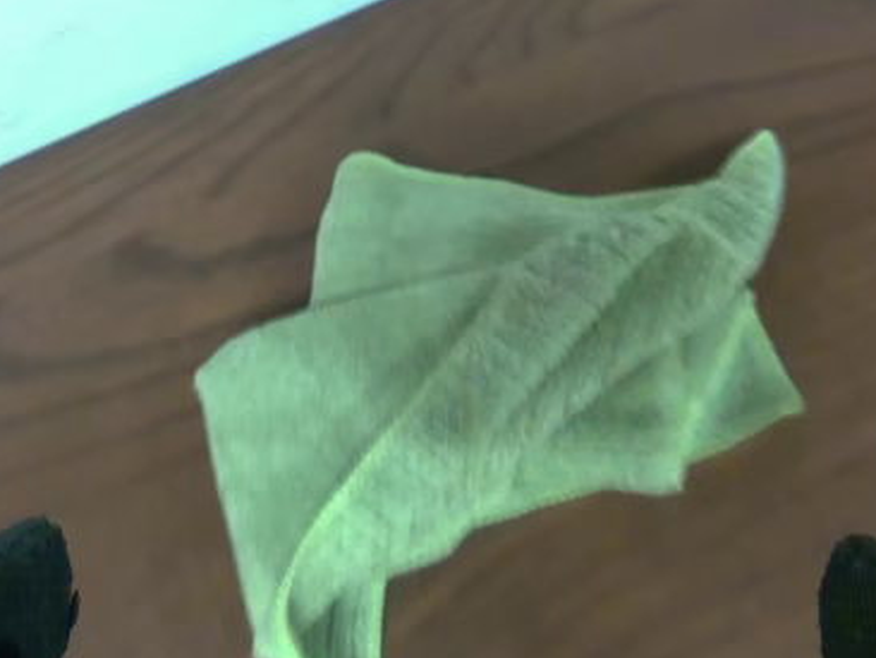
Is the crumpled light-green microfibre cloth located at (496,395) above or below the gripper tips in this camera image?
Above
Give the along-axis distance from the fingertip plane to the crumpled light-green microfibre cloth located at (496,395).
11.3 cm
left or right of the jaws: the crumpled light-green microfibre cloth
Right
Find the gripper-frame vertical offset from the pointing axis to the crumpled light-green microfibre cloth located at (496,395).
Down by 4.0 cm
